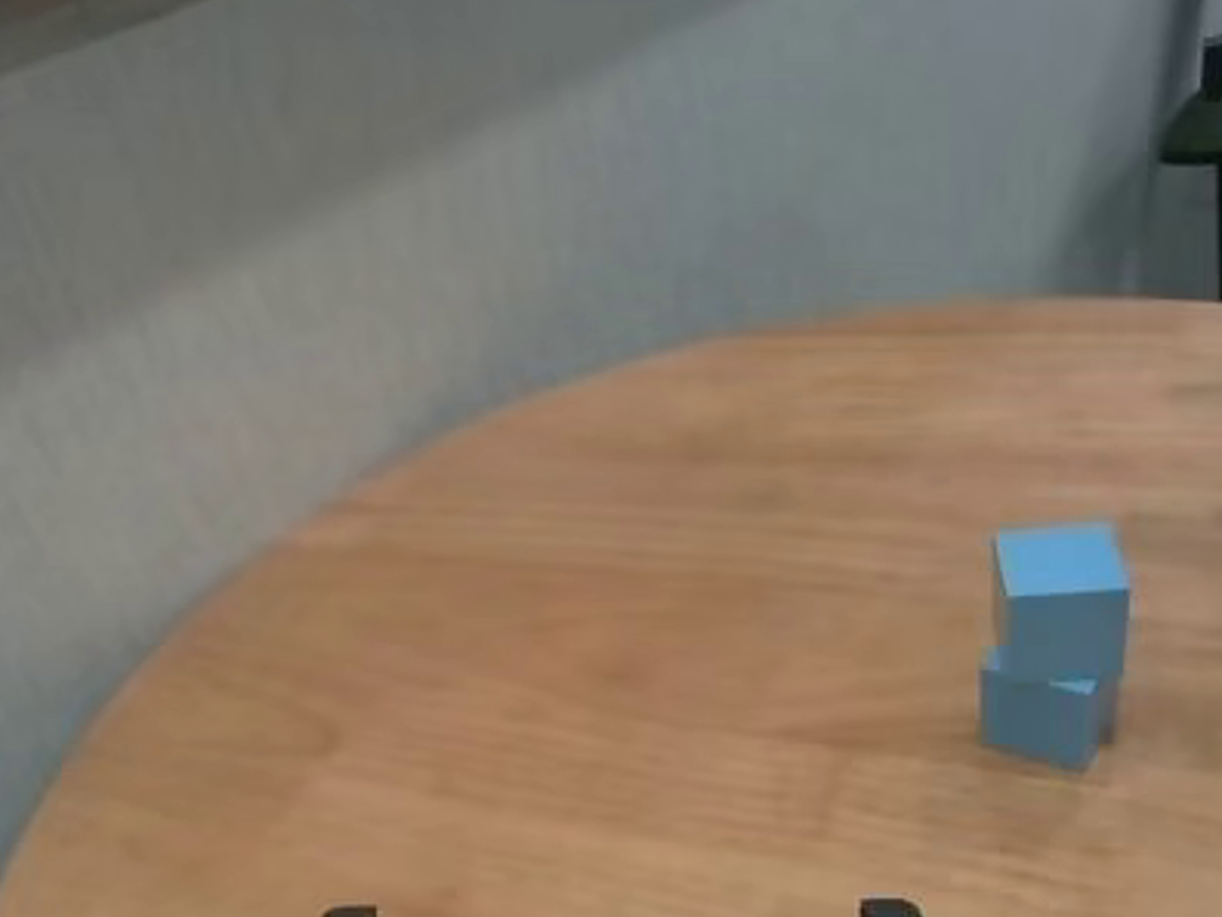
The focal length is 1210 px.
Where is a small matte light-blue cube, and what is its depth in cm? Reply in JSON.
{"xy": [1059, 572], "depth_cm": 31.3}
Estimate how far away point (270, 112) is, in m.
0.484
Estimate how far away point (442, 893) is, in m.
0.352
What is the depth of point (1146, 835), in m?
0.315
